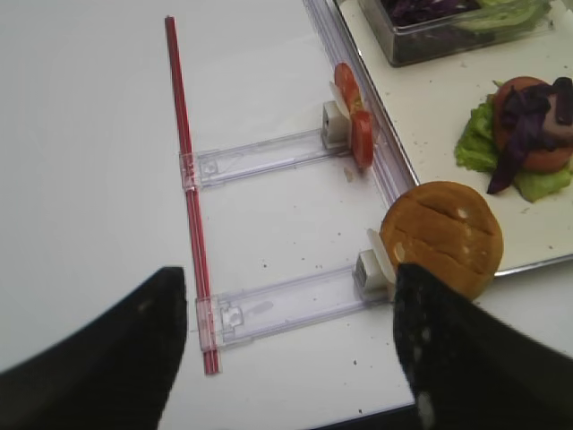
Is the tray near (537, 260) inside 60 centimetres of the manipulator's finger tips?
yes

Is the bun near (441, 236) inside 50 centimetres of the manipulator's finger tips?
yes

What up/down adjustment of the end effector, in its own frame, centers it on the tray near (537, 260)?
9.6 centimetres down

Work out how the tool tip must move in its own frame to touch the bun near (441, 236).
10.3 centimetres right, 6.3 centimetres down and 15.8 centimetres forward

